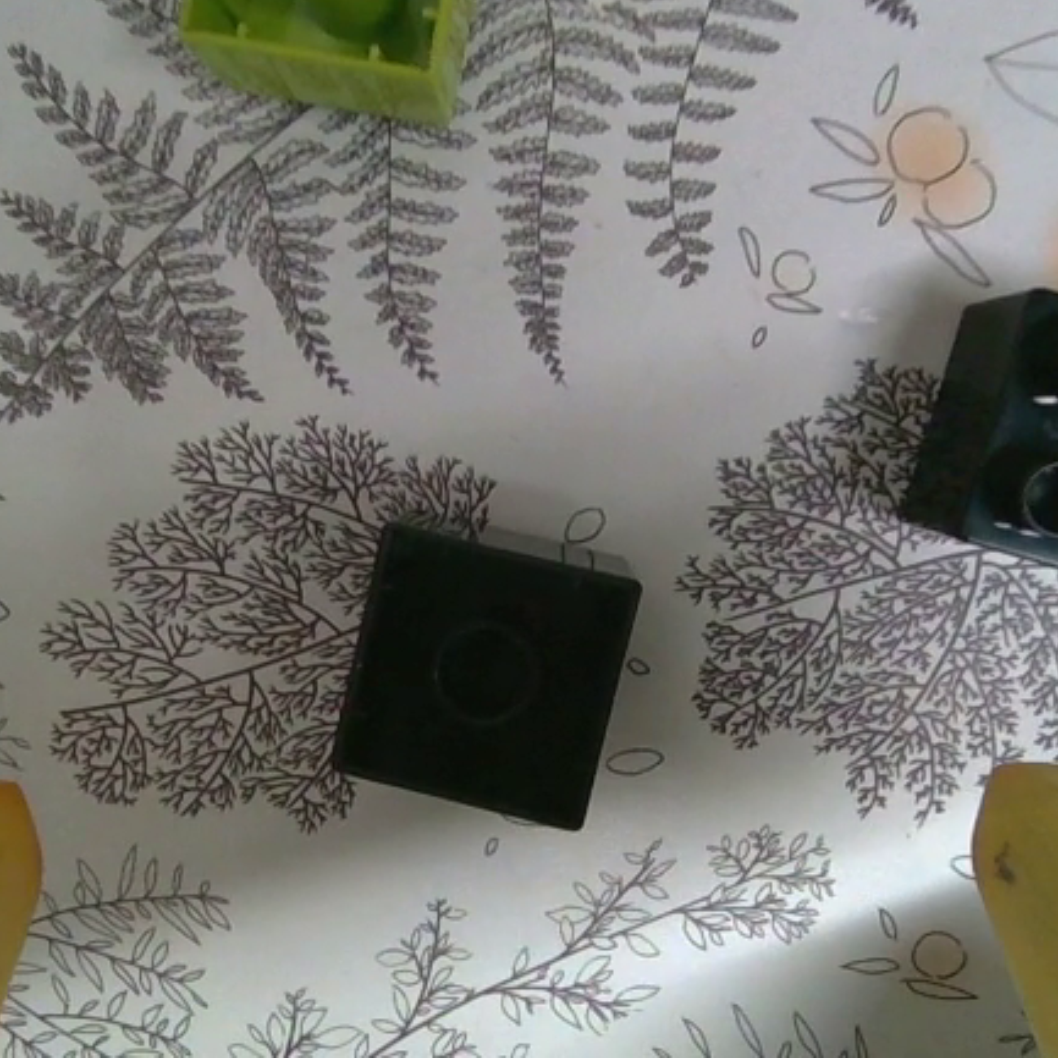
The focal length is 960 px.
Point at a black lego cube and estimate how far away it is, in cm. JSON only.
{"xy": [494, 636], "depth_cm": 11.6}
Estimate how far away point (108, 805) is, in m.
0.14
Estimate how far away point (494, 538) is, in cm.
13.6
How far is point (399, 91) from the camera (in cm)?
11.8
